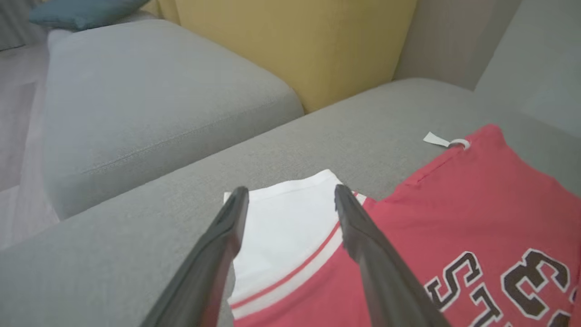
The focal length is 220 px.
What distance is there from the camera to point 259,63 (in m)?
0.72

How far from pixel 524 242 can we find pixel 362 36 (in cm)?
48.3

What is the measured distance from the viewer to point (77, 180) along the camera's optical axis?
353mm

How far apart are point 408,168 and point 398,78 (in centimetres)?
55.3

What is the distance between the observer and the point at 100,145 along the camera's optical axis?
14.87 inches

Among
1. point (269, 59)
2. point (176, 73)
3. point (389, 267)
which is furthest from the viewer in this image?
point (269, 59)

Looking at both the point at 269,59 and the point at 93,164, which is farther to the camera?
the point at 269,59

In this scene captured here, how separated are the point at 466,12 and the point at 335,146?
21.20 inches

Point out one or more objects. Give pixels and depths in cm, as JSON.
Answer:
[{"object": "white sleeve", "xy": [281, 227], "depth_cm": 22.4}]

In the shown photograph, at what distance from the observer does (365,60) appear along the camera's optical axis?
550 millimetres

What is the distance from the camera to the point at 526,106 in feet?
2.23

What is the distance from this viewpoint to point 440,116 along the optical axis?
393 mm

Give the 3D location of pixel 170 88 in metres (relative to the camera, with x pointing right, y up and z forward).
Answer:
(-0.268, 0.191, 0.491)

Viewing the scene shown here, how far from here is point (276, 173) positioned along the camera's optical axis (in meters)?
0.29

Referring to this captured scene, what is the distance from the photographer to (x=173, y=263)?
0.20 m

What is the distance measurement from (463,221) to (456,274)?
0.203 ft

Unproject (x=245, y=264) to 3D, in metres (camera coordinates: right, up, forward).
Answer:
(-0.041, -0.082, 0.198)

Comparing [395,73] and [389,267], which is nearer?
[389,267]
